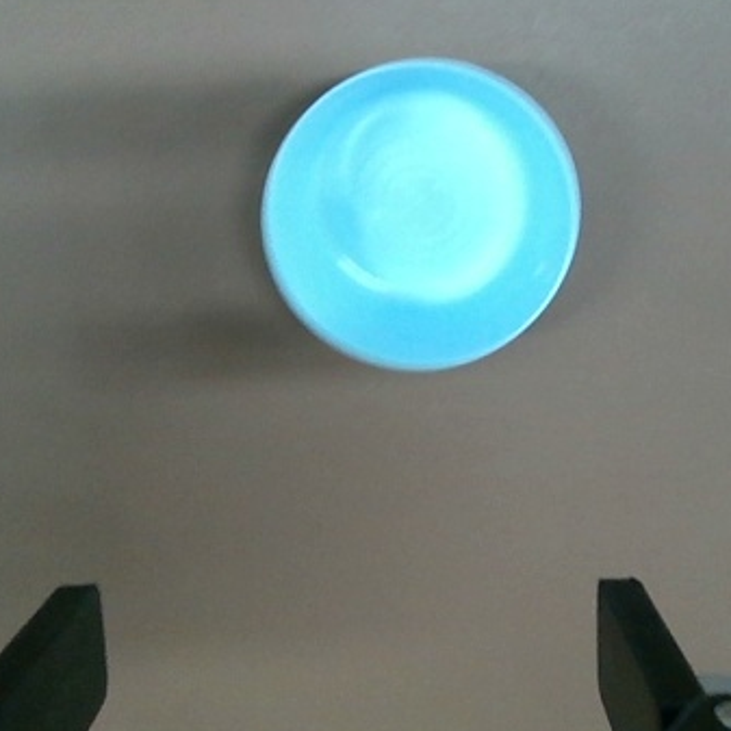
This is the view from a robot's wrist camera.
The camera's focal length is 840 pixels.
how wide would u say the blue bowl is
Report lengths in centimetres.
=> 12.0 cm.
